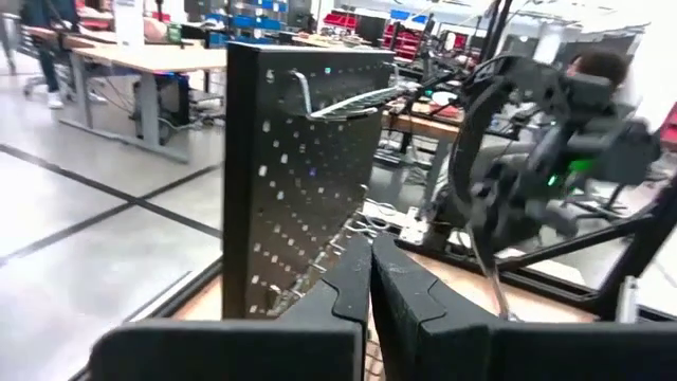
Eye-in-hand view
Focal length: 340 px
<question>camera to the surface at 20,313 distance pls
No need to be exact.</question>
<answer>5 feet.</answer>
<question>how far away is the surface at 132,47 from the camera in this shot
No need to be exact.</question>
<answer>9 feet.</answer>
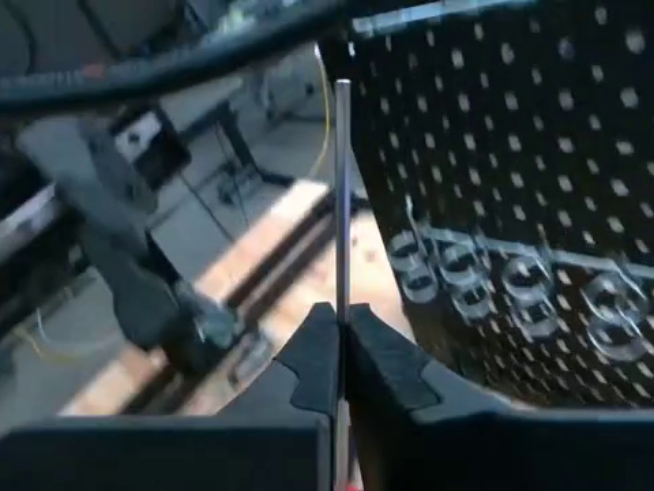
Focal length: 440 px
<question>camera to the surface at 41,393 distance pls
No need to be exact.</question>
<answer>6 feet.</answer>
